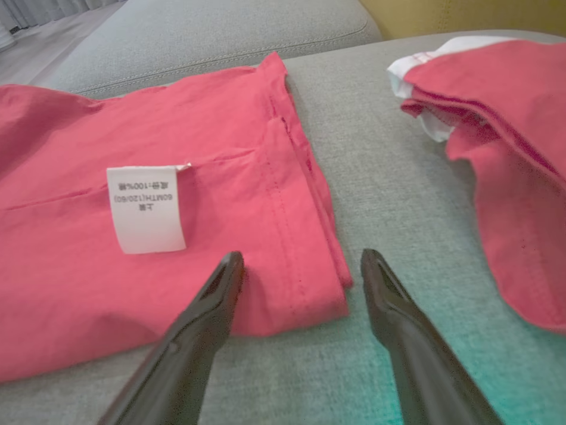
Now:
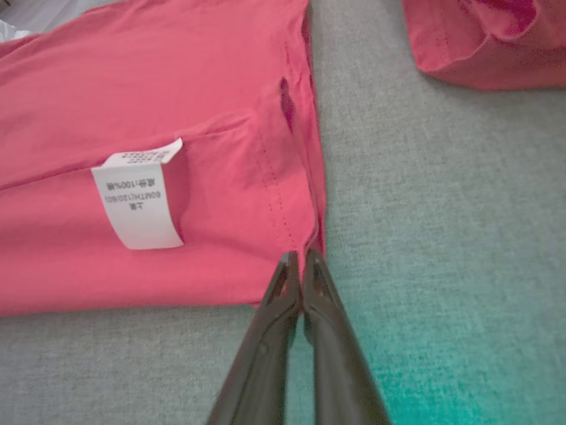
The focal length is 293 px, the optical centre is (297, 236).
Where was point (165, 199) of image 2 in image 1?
moved
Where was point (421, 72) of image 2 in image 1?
[508, 303]
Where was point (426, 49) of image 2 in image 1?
[513, 271]
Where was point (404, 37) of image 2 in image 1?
[466, 230]
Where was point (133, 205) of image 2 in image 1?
moved
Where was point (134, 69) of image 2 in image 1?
[87, 249]
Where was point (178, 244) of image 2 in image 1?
moved
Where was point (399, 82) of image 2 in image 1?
[481, 322]
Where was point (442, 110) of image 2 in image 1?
[559, 387]
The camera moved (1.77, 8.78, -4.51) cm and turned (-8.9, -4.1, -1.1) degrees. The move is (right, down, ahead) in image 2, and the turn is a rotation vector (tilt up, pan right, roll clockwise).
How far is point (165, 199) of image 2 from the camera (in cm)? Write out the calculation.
Same point in image 1: it moved, so can't triangulate
Depth by eye ≈ 10.7 cm
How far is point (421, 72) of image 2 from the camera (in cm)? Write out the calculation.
Same point in image 1: (508, 303)
Lens distortion: small
With the camera's turn undone = (508, 303) rotated by (8.9, 4.1, 1.1) degrees = (535, 263)
Shift in y = 263 - 72 = 191 px
Pixels from centre = 263 - 236 = 27 px
Depth = (focal length * move down - pixels from centre * move ahead) / shift = (293 * 8.78 - 27 * (-4.51)) / 191 = (2572.54 - (-121.77)) / 191 = 2694.31 / 191 = 14.1 cm
